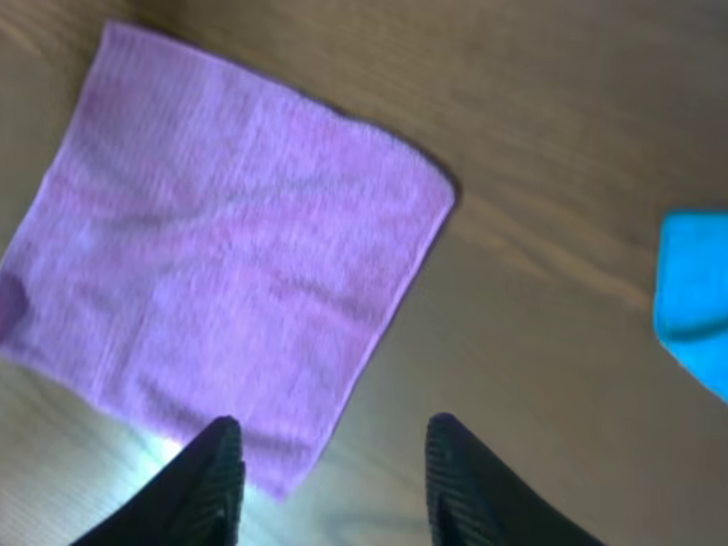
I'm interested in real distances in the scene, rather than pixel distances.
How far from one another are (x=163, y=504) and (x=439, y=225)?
0.309 meters

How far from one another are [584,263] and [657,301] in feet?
0.167

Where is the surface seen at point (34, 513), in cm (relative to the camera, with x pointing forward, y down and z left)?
(37.5, 19.4, 26.6)

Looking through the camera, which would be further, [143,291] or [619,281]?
[143,291]

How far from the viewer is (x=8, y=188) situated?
1.265 feet

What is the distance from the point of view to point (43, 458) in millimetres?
376

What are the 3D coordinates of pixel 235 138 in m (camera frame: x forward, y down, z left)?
(0.357, -0.099, 0.095)

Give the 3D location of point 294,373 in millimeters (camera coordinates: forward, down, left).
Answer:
(357, 74, 51)

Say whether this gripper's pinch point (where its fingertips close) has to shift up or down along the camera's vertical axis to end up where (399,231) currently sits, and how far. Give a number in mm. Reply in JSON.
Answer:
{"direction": "up", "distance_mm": 64}

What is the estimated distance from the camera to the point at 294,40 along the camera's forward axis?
36.9 cm

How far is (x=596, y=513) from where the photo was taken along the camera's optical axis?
0.340 m

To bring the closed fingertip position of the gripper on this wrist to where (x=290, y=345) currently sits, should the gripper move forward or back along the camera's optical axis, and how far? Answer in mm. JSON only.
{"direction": "forward", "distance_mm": 262}

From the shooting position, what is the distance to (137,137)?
376 mm

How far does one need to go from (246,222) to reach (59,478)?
0.256 m

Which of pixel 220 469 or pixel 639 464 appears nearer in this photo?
pixel 220 469

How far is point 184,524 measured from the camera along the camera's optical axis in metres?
0.060

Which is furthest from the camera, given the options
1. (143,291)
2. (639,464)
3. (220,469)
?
(143,291)

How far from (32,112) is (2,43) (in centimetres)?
6.9

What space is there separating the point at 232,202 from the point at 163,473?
0.316 m

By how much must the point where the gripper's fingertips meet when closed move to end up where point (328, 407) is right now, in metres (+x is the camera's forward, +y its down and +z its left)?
(0.261, 0.063, 0.019)

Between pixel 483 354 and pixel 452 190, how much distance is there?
117 millimetres

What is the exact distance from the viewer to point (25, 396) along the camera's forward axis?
0.379 metres

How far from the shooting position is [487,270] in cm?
35.1

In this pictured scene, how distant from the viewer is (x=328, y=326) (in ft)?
1.166

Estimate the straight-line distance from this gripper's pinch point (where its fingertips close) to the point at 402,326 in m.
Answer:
0.263

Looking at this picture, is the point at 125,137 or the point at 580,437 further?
the point at 125,137

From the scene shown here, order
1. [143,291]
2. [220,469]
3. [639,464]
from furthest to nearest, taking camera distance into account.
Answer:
[143,291] → [639,464] → [220,469]
